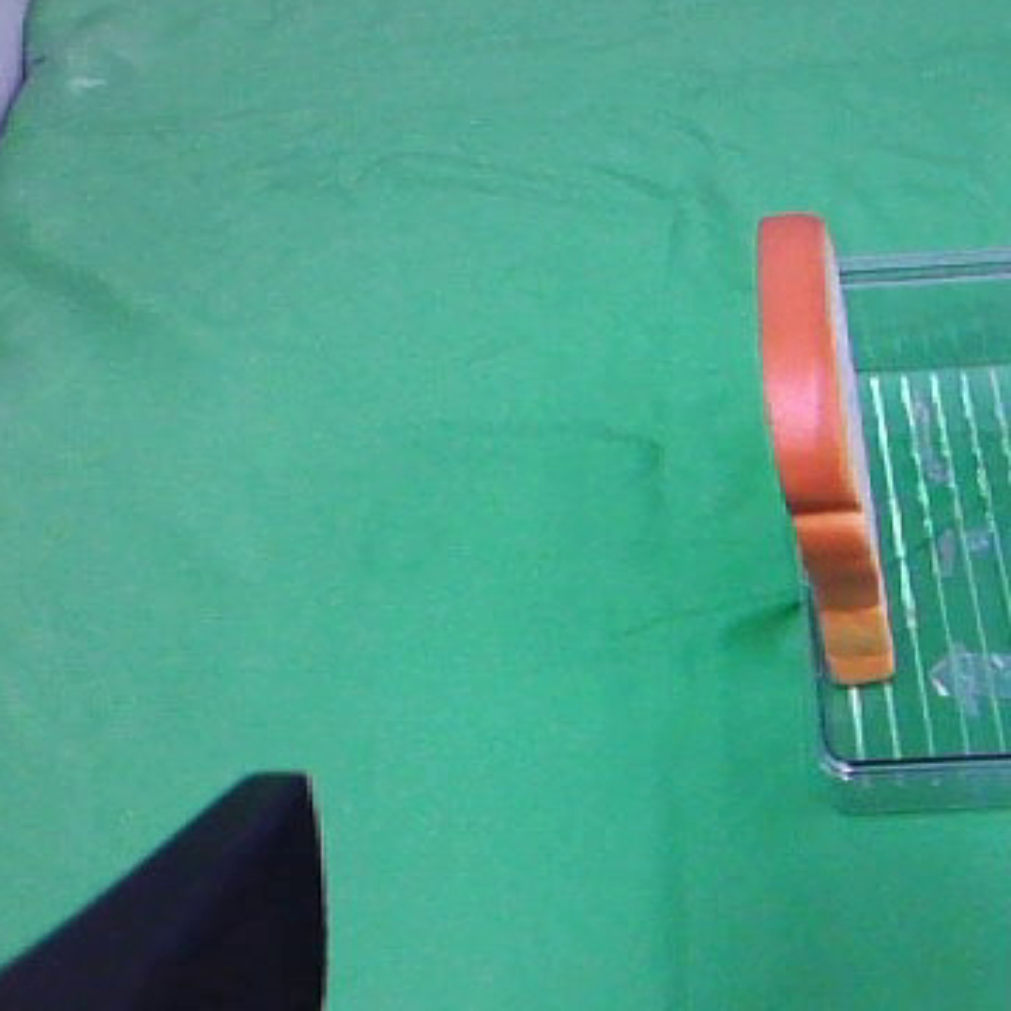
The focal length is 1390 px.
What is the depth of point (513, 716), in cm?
45.9
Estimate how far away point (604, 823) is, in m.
0.438
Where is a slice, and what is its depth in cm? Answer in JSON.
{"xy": [806, 370], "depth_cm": 36.4}
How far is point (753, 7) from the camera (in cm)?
65.3
